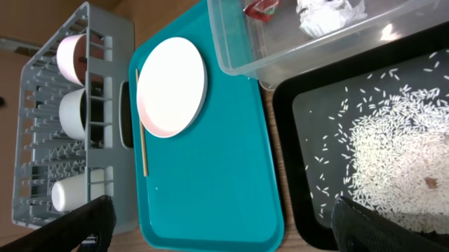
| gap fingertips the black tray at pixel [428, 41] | 24.2 cm |
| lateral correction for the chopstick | left |
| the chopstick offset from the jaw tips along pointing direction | 36.2 cm |
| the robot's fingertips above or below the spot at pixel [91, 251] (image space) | above |
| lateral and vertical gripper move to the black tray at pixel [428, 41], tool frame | right: 18.5 cm and up: 5.5 cm |
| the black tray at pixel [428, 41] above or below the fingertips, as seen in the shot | above |
